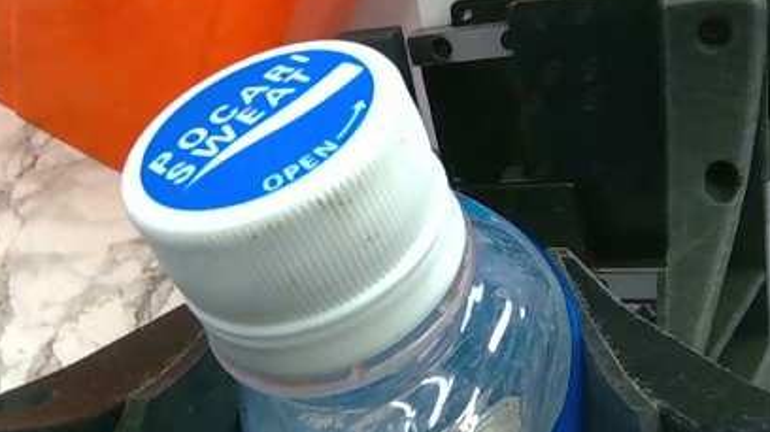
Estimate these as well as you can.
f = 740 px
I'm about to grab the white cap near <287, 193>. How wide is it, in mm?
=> About 32 millimeters, judging by the image.
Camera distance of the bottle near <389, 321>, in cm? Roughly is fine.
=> 8 centimeters, roughly.
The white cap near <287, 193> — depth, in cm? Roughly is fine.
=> It's about 7 centimeters away.
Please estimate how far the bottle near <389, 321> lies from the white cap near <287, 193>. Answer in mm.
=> They're about 20 millimeters apart.
